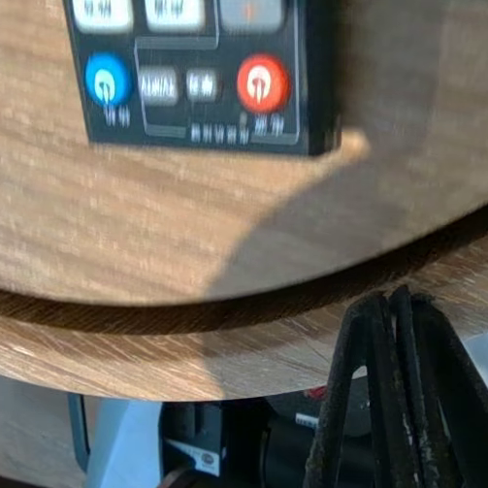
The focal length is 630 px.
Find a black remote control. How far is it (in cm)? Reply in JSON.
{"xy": [202, 50], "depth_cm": 10.5}
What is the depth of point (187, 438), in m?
0.612
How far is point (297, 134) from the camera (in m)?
0.107
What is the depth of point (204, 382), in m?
0.158
